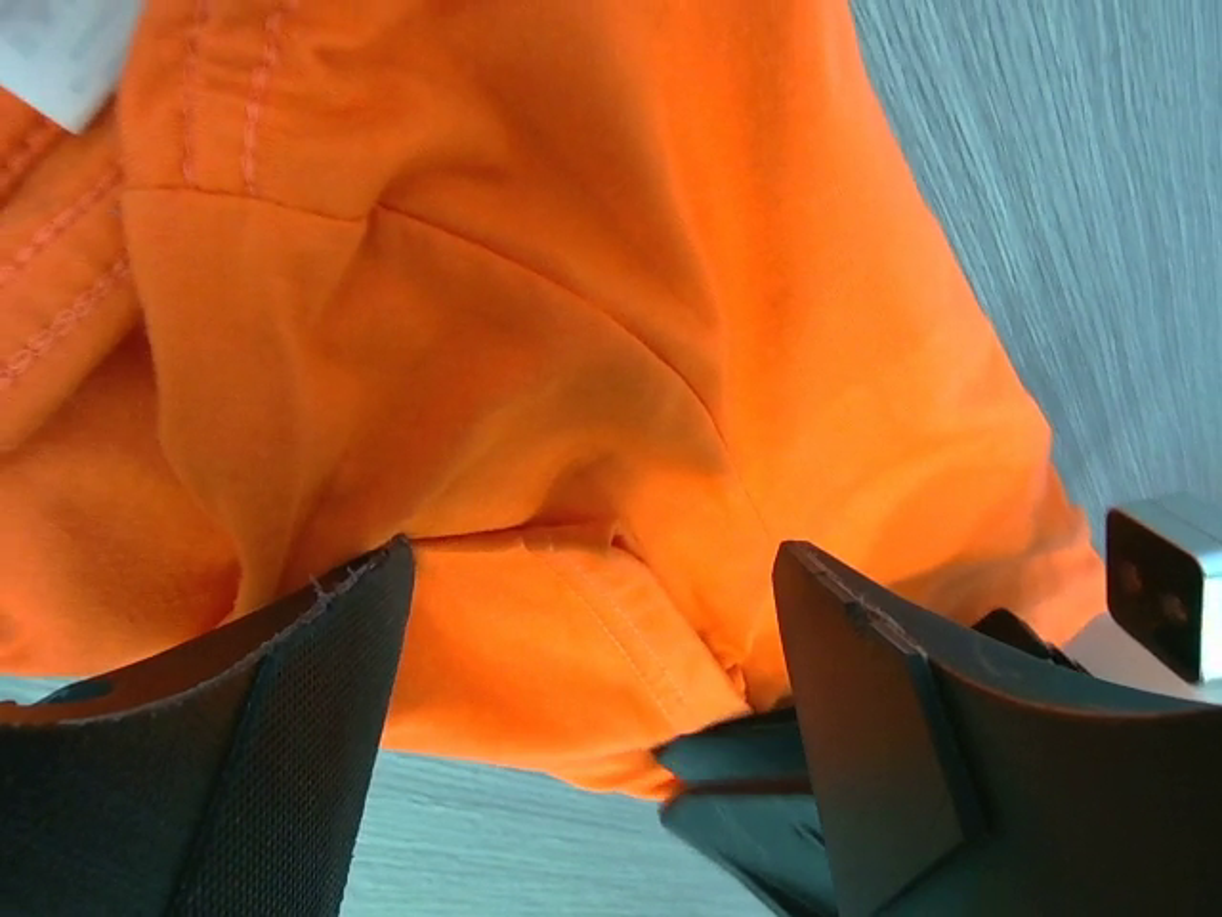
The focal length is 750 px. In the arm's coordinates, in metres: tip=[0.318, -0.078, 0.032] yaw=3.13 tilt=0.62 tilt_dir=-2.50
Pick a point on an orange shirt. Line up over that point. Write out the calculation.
Orange shirt: pixel (562, 291)
Where the gripper would land: (580, 538)
Error right in the image ≈ -0.001 m
Error up in the image ≈ 0.050 m
Image right, in the arm's axes = (cos(yaw), sin(yaw)) = (cos(3.13), sin(3.13)) = (-1.000, 0.012)
Image up, in the arm's axes = (-sin(yaw), cos(yaw)) = (-0.012, -1.000)
Move = error right * image right + error up * image up = -0.001 * (-1.000, 0.012) + 0.050 * (-0.012, -1.000) = (0.000, -0.050) m
New position = tip + move = (0.318, -0.078) + (0.000, -0.050) = (0.318, -0.128) m
Distance to move = sqrt(0.000^2 + (-0.050)^2) = 0.050 m
Lined up to begin with (within 0.02 m)? 0.050 >= 0.02, so no
